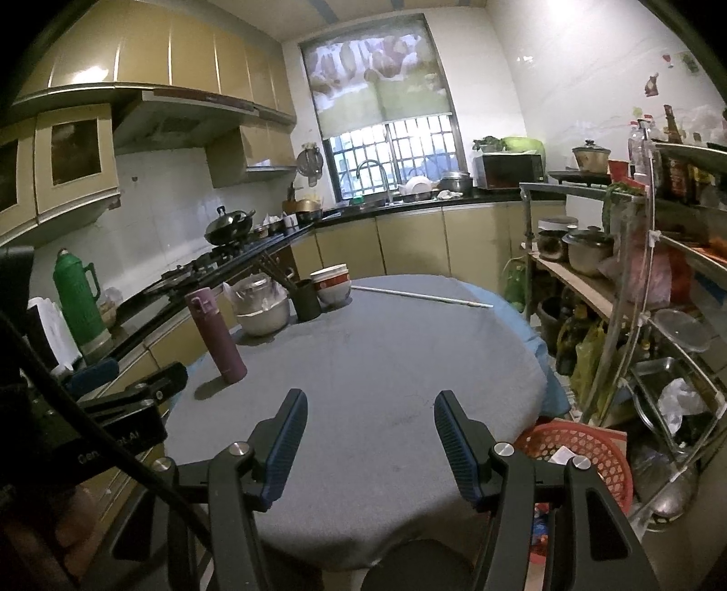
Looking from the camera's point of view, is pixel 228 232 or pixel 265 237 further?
pixel 265 237

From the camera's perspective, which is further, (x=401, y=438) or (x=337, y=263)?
(x=337, y=263)

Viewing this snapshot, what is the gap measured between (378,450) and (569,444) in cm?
32.6

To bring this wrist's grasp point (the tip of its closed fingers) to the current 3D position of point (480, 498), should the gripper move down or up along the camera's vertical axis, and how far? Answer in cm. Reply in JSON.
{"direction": "down", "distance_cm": 1.7}

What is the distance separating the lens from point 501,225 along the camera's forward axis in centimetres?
153.1

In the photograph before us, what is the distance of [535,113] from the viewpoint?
131.1 centimetres

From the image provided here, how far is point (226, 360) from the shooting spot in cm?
55.7

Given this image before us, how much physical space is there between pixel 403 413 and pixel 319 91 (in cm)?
254.7

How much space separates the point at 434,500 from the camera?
10.67 inches

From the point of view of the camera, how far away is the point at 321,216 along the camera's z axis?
6.917ft

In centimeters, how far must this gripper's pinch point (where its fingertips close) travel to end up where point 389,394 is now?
34.0

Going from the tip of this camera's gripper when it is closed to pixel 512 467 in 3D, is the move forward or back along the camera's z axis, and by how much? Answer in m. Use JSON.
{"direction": "back", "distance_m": 0.059}

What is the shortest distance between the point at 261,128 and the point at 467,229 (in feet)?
5.243

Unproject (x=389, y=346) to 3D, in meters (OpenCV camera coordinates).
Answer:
(0.046, 0.055, 0.587)

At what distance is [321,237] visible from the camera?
1.816 m

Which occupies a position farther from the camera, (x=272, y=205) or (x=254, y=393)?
(x=272, y=205)

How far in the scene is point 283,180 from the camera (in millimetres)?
2149

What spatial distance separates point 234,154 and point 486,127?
6.113 feet

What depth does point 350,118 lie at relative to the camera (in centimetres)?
189.6

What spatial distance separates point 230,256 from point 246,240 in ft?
0.864

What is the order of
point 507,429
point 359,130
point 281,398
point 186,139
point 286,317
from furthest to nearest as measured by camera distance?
point 359,130 > point 186,139 > point 286,317 > point 281,398 > point 507,429

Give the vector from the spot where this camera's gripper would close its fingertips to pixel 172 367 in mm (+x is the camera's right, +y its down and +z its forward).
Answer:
(-124, -7, 15)

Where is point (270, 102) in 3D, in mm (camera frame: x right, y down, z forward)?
(-711, -1597, 1486)

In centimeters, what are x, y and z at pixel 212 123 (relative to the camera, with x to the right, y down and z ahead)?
(-87.3, -110.5, 109.6)

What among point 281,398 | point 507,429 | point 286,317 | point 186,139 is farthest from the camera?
point 186,139

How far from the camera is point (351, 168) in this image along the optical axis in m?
2.225

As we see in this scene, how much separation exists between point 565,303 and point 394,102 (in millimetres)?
1980
